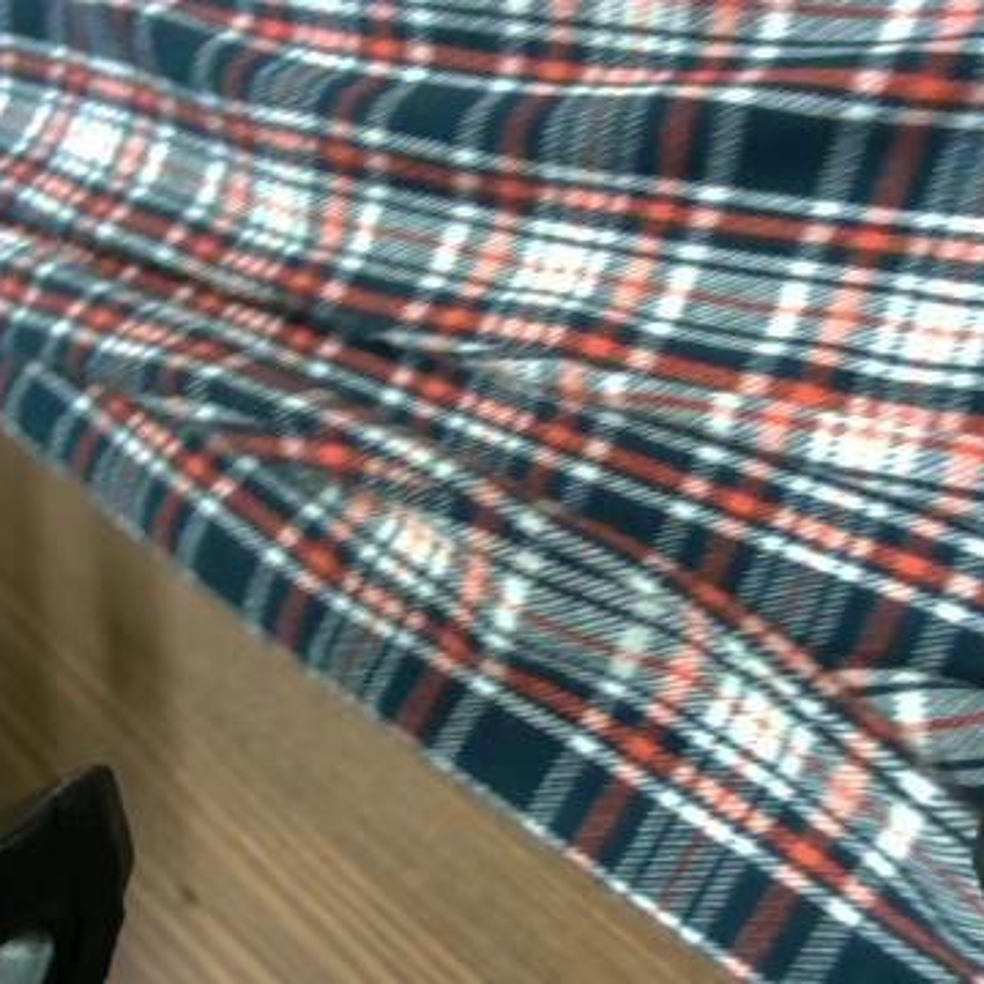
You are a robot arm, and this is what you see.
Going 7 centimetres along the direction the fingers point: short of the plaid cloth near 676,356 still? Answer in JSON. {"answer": true}
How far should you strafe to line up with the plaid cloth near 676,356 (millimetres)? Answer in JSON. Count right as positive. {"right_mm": 23}
